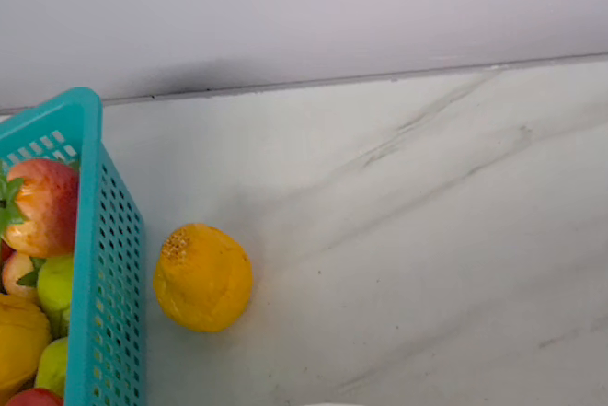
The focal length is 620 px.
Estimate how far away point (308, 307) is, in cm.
40.5
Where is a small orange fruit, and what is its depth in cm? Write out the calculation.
Pixel: (203, 281)
Edges: (187, 328), (219, 231)
Size in the image = sqrt((219 - 187)^2 + (328 - 231)^2) = 102 px
True size ≈ 6.2 cm
Depth = focal length * true size / size in the image = 620 * 6.2 / 102 = 37.7 cm
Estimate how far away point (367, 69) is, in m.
0.499
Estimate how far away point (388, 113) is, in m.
0.451
